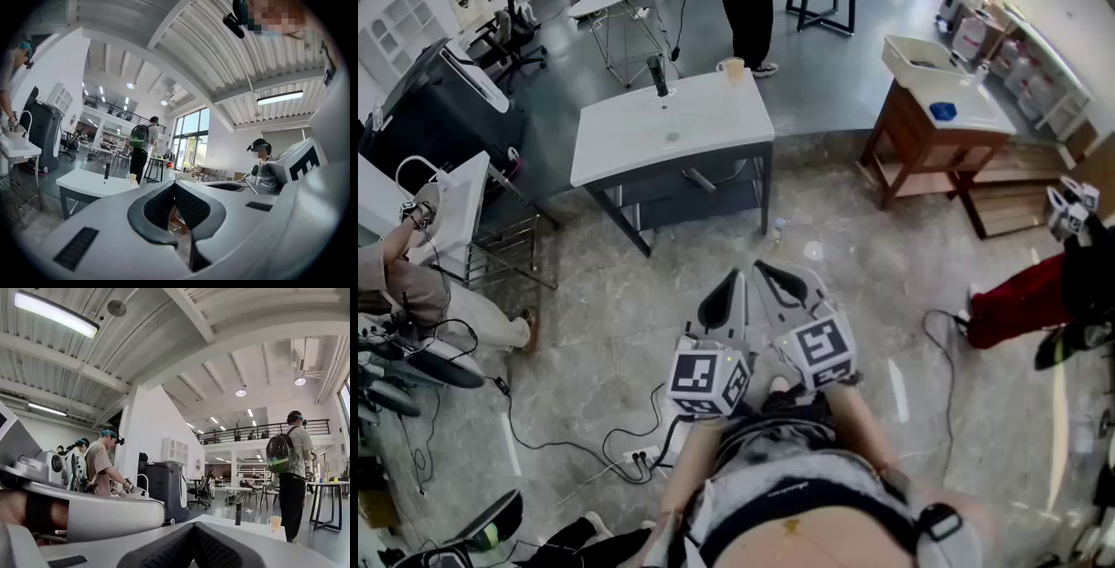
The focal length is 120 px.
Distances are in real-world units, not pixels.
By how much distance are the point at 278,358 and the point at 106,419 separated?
23.805 ft

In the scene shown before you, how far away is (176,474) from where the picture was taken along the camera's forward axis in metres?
1.927

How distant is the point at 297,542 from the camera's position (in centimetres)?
62.7

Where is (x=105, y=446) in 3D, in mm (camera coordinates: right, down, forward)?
(-757, 169, 1269)

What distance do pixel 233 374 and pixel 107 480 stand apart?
717.4 cm

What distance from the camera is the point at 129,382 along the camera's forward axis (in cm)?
259.3

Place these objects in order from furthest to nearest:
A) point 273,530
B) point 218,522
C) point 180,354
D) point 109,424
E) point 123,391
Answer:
point 109,424 → point 123,391 → point 180,354 → point 218,522 → point 273,530

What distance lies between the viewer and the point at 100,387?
8.948 feet

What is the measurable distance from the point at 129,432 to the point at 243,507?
316.0 centimetres

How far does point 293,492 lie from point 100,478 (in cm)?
196.0

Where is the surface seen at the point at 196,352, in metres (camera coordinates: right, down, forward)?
(0.248, -0.989, 1.535)

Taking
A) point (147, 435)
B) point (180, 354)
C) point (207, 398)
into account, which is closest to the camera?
point (180, 354)

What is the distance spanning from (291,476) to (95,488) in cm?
197.3

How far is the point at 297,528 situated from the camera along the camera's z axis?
25.27 inches

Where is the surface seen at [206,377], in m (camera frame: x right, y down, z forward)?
(1.654, -2.887, 6.727)

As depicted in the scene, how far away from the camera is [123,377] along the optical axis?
96.27 inches

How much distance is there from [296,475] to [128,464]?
219.9cm

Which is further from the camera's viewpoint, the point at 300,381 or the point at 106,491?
the point at 300,381

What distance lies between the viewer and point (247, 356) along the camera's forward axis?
4929 millimetres

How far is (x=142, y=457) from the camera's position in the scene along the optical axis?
244.8 centimetres

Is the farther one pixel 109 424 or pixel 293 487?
pixel 109 424

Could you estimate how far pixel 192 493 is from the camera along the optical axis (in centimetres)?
272.6
